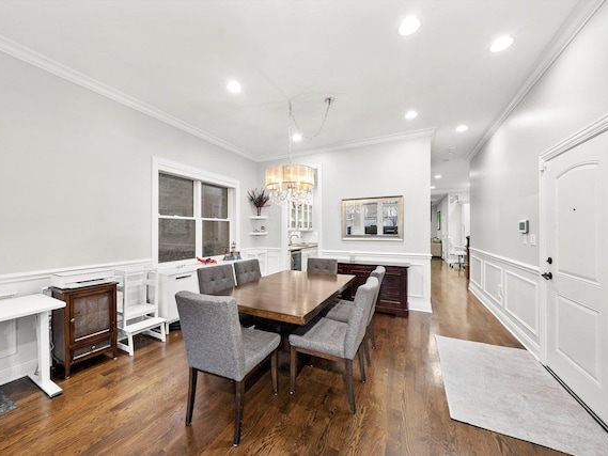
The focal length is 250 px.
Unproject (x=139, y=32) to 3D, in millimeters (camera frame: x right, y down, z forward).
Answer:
(-1353, -1604, 2015)

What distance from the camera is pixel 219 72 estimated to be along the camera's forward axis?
2544 millimetres

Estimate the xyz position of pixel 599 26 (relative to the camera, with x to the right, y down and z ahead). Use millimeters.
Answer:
(2108, -1443, 1881)

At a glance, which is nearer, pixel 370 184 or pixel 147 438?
pixel 147 438

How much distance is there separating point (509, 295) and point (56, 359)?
528 cm

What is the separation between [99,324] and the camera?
2460 mm

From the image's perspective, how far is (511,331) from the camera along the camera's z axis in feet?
11.1

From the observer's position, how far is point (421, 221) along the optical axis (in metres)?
4.19

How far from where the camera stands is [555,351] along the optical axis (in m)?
2.44

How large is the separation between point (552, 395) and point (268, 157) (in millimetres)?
5150

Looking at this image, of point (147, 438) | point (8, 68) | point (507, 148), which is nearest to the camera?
point (147, 438)

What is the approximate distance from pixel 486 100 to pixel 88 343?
522 cm

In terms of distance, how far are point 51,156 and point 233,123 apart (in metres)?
2.16

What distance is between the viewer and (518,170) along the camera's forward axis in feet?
10.6

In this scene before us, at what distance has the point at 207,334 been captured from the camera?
159 cm

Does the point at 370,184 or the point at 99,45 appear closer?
the point at 99,45

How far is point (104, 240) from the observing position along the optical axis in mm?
2757

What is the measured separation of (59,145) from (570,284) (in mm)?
4857

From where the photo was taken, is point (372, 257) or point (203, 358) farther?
point (372, 257)

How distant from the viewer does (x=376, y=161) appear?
4477mm

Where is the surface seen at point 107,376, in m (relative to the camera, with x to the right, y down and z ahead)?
(-1.82, 1.37, 2.26)

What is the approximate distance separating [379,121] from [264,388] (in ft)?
12.0

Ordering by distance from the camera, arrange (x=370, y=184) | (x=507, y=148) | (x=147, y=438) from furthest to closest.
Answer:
(x=370, y=184), (x=507, y=148), (x=147, y=438)
